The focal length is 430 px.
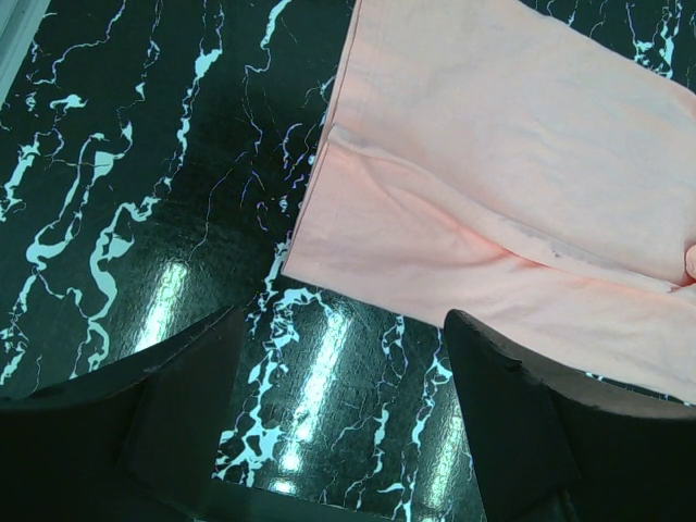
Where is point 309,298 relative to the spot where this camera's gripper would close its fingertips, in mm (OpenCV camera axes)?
(-30, 8, 192)

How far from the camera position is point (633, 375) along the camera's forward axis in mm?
407

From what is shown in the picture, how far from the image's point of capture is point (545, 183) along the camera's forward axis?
1.306 ft

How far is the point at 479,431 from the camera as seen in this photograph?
113mm

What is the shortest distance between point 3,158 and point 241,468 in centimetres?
28.1

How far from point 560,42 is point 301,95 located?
0.26m

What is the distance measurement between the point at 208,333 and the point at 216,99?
0.27 meters

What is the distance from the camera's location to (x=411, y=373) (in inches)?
14.15

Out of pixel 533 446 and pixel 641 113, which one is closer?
pixel 533 446

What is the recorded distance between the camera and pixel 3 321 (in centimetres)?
28.8

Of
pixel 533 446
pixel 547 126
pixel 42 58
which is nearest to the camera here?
pixel 533 446

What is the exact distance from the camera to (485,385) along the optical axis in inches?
4.22

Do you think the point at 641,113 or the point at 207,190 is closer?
the point at 207,190

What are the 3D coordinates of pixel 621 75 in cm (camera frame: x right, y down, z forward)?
(27.5, -19.2, 42.4)

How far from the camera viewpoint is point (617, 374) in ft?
1.32

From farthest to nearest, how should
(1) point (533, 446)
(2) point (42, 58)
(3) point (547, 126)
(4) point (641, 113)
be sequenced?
1. (4) point (641, 113)
2. (3) point (547, 126)
3. (2) point (42, 58)
4. (1) point (533, 446)

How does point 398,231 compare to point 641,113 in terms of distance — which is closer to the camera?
point 398,231

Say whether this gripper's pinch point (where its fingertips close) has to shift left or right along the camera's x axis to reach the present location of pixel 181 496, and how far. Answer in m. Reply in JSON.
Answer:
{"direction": "left", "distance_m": 0.037}

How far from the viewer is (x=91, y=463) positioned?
64 mm

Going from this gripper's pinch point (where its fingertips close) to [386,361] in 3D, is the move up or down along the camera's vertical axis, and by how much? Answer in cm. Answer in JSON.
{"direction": "down", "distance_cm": 6.1}

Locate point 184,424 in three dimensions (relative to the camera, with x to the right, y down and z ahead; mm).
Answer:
(-39, 37, 98)

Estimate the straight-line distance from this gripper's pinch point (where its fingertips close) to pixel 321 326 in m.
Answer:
0.20

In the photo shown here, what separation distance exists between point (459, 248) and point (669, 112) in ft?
0.94

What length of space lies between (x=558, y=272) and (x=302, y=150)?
0.26m

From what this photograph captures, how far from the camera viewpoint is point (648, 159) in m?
0.43

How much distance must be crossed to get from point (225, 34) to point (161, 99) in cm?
7.4

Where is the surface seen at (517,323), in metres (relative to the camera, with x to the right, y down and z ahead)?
(0.150, 0.052, 0.379)
